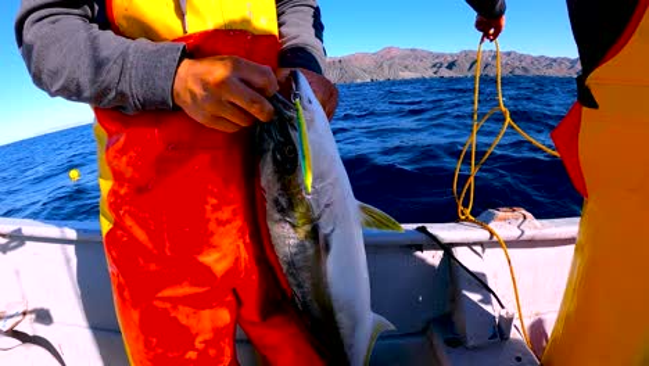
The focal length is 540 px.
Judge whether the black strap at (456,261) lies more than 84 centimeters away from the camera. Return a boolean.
true
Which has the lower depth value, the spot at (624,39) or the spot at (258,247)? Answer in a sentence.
Checking the spot at (624,39) against the spot at (258,247), the one with less depth is the spot at (624,39).
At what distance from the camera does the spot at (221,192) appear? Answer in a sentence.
The spot at (221,192) is at a depth of 93.3 centimeters.
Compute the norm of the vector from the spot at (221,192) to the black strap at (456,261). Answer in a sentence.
The vector from the spot at (221,192) to the black strap at (456,261) has a length of 57.3 centimeters.
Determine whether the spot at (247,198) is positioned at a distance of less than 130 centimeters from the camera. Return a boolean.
true
